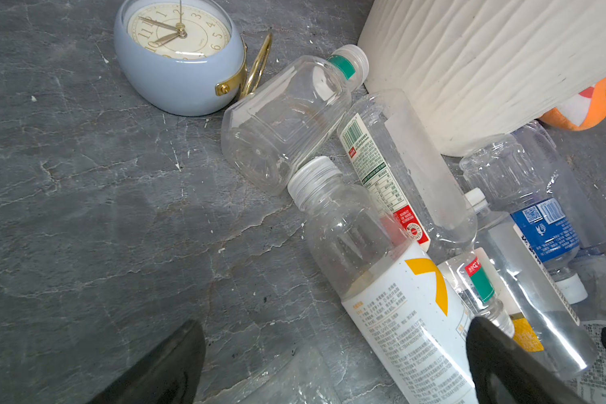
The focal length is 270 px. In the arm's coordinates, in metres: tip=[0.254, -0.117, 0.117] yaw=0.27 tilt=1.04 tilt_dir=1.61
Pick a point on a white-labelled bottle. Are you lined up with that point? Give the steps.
White-labelled bottle: pixel (406, 309)
Spot straight below the gripper: (276, 347)
Offset right in the image ~ 0.062 m
Offset up in the image ~ 0.016 m
Image right, in the arm's axes = (cos(yaw), sin(yaw)) = (cos(0.27), sin(0.27)) = (0.964, 0.267)
Image up, in the arm's axes = (-sin(yaw), cos(yaw)) = (-0.267, 0.964)
Move = offset right * image right + offset up * image up = 0.062 * (0.964, 0.267) + 0.016 * (-0.267, 0.964) = (0.055, 0.032) m
Target = tip + move = (0.254, -0.117) + (0.055, 0.032) = (0.309, -0.085) m
Length of the move = sqrt(0.055**2 + 0.032**2) = 0.064 m
Lined up (within 0.02 m)? 0.064 >= 0.02, so no
